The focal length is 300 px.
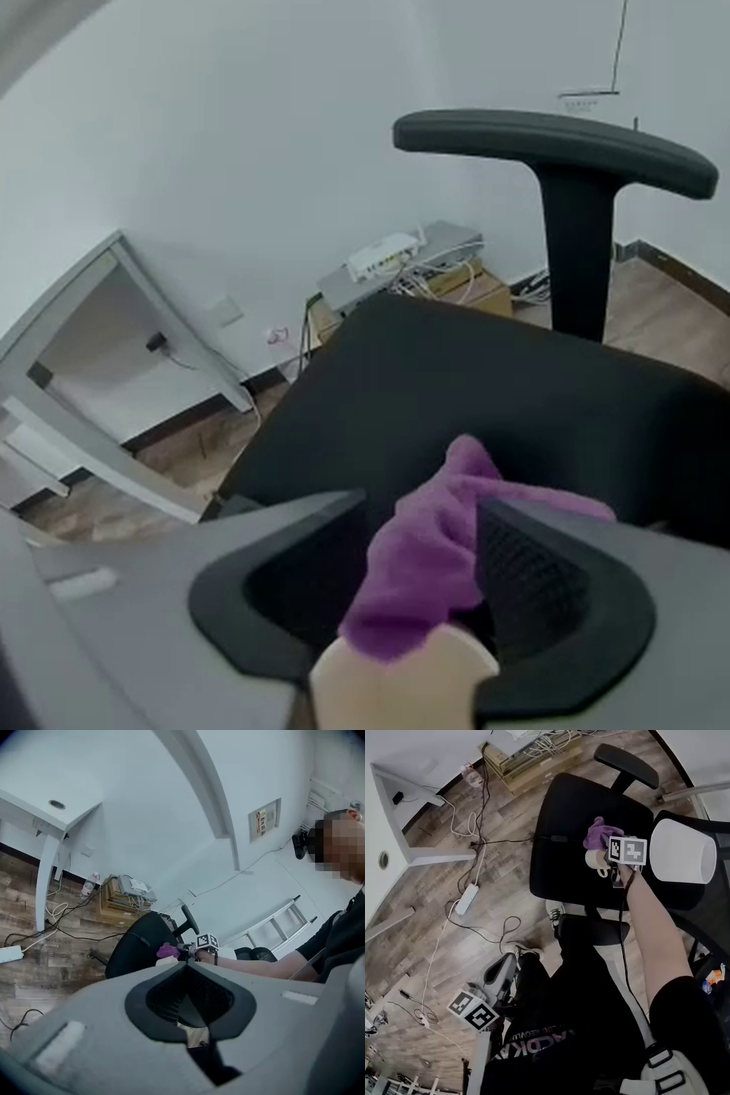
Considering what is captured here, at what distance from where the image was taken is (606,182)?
14.6 cm

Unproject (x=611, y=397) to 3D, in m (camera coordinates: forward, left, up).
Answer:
(0.190, -0.193, -0.029)

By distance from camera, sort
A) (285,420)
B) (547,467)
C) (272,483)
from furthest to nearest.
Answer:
(285,420) → (272,483) → (547,467)

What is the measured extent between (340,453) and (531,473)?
0.145 metres

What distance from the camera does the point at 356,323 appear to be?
32.8cm

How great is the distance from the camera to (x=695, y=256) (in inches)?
23.94

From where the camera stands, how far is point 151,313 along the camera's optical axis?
0.889 meters

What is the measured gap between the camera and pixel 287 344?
0.917 meters

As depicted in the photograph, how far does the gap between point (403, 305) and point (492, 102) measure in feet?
2.489

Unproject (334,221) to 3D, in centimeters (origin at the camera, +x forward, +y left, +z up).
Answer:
(80.9, 9.5, 40.6)

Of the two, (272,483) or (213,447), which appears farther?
(213,447)

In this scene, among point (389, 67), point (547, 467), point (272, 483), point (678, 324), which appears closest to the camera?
point (547, 467)

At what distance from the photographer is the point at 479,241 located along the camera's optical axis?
0.696 metres

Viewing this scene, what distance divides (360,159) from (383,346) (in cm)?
67.2

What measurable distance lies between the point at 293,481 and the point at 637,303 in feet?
3.689

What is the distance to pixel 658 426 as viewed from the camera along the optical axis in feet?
0.531

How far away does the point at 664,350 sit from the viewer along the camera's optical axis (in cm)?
61.2

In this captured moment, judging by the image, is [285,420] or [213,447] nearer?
[285,420]

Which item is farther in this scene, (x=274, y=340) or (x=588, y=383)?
(x=274, y=340)

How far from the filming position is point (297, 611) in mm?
73

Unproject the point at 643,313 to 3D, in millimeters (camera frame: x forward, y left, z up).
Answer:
(715, -895, 162)

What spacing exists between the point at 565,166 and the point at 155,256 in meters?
0.997

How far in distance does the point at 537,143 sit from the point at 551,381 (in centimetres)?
18.2
